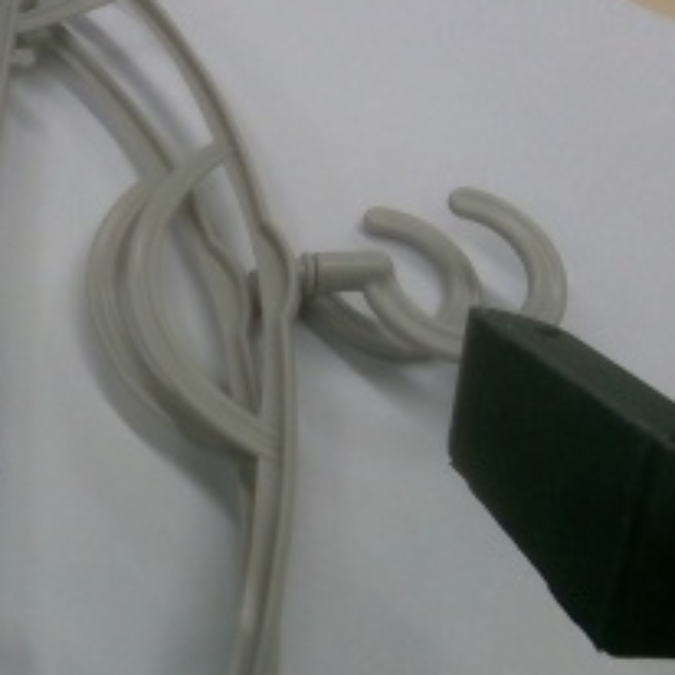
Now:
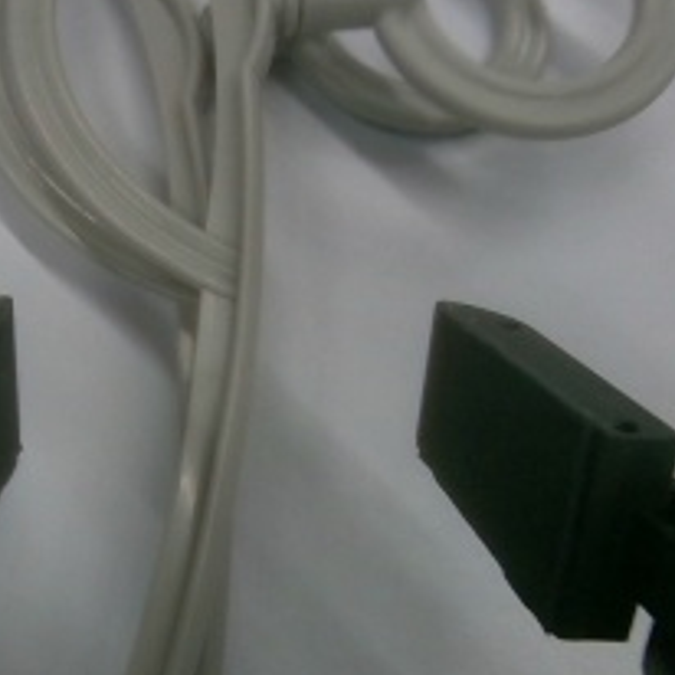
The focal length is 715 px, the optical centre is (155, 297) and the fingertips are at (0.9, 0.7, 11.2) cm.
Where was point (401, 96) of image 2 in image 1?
[382, 333]
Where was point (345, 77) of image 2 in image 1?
[346, 320]
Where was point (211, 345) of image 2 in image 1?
[265, 497]
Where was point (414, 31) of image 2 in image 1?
[388, 295]
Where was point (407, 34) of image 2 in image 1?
[384, 297]
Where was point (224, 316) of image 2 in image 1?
[273, 475]
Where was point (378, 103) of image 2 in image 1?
[368, 337]
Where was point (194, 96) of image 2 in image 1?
[247, 329]
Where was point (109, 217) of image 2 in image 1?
[188, 398]
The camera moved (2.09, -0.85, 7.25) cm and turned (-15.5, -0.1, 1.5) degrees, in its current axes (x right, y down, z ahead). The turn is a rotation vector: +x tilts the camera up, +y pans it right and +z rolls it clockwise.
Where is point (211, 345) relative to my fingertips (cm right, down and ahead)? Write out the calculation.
Match in image 1: (265, 497)
Lens distortion: small
With the camera's turn undone = (265, 497) rotated by (15.5, 0.1, -1.5) degrees = (265, 296)
Disparity in x = 265 - 211 = 54 px
Pixels from centre = 265 - 155 = 110 px
Depth = (focal length × move right - pixels from centre × move ahead) / disparity = (715 × 2.09 - 110 × 7.25) / 54 = (1494.35 - 797.5) / 54 = 696.85 / 54 = 12.9 cm
Right of the camera = (x - centre x) × depth / focal length = (211 - 155) × 12.9 / 715 = 1.0 cm
Down from the camera = (y - centre y) × depth / focal length = (345 - 297) × 12.9 / 715 = 0.9 cm
Offset = (right, down, depth) - fingertips = (1.0, 0.9, 12.9) - (0.9, 0.7, 11.2) = (0.1, 0.2, 1.7) cm
Between the fingers? maybe
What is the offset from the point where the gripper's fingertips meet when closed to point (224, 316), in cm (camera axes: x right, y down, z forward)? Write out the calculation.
Match in image 1: (273, 475)
Lens distortion: small
With the camera's turn undone = (273, 475) rotated by (15.5, 0.1, -1.5) degrees = (273, 275)
Disparity in x = 273 - 224 = 49 px
Pixels from centre = 273 - 155 = 118 px
Depth = (focal length × move right - pixels from centre × move ahead) / disparity = (715 × 2.09 - 118 × 7.25) / 49 = (1494.35 - 855.5) / 49 = 638.85 / 49 = 13.0 cm
Right of the camera = (x - centre x) × depth / focal length = (224 - 155) × 13.0 / 715 = 1.3 cm
Down from the camera = (y - centre y) × depth / focal length = (316 - 297) × 13.0 / 715 = 0.3 cm
Offset = (right, down, depth) - fingertips = (1.3, 0.3, 13.0) - (0.9, 0.7, 11.2) = (0.4, -0.4, 1.8) cm
Between the fingers? no
